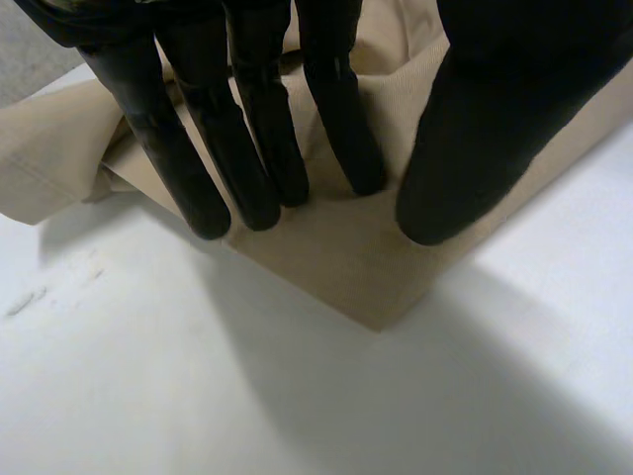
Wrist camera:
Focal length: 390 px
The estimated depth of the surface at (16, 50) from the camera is 59.3 cm.
